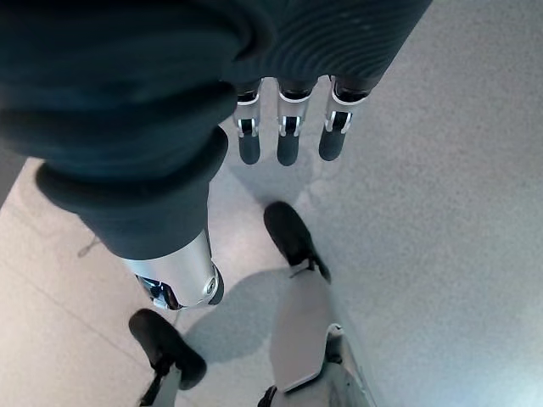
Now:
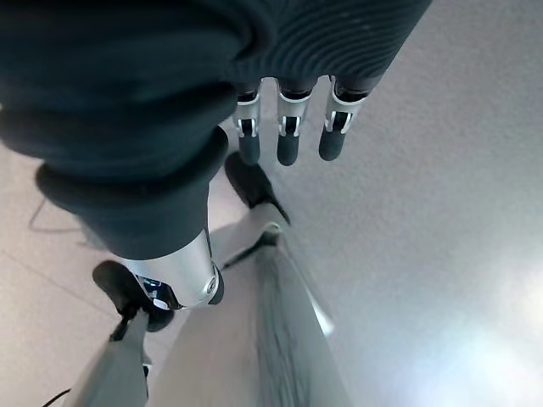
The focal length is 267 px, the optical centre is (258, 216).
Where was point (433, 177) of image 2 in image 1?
[493, 232]
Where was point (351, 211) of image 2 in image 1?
[400, 267]
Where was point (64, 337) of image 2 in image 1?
[97, 386]
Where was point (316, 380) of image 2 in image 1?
out of view
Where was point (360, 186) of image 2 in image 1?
[409, 241]
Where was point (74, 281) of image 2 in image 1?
[110, 329]
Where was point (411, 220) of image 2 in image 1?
[471, 279]
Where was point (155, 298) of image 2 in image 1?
on the gripper
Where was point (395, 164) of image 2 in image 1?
[449, 218]
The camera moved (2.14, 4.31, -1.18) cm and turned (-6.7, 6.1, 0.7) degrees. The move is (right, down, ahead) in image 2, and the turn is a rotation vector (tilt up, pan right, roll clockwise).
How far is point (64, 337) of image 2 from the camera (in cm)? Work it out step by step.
In image 1: (97, 386)
Lens distortion: small
Without the rotation = (97, 386) rotated by (6.7, -6.1, -0.7) degrees = (70, 357)
Parallax in y = 357 - 337 = 20 px
Pixels from centre = 357 - 216 = 141 px
Depth = (focal length * move down - pixels from centre * move ahead) / parallax = (267 * 4.31 - 141 * (-1.18)) / 20 = (1150.77 - (-166.38)) / 20 = 1317.15 / 20 = 65.9 cm
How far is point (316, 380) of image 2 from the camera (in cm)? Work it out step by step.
In image 1: out of view, so can't triangulate
Depth ~ 13.9 cm
